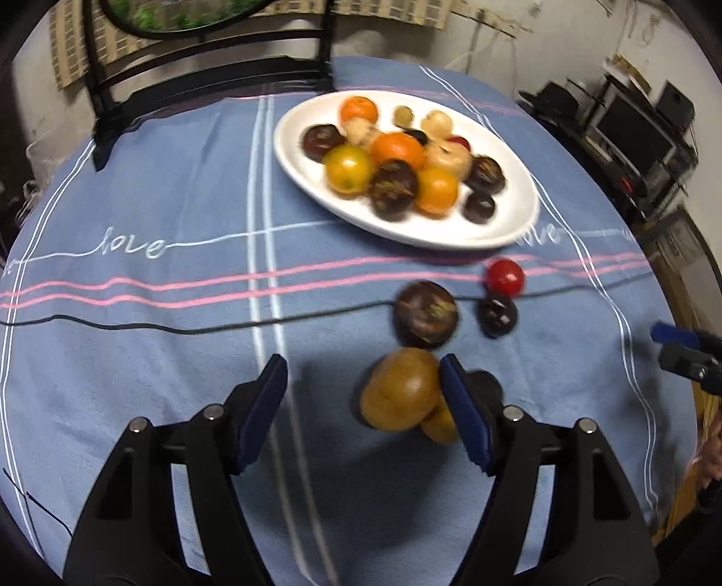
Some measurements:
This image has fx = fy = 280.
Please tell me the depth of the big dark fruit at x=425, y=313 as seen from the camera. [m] 0.154 m
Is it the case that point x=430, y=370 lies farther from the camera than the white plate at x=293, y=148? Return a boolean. false
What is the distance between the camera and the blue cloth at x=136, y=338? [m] 0.133 m
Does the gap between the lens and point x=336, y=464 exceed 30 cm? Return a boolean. false
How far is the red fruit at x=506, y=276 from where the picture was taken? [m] 0.175 m
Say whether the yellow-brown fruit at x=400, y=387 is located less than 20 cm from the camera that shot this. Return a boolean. true
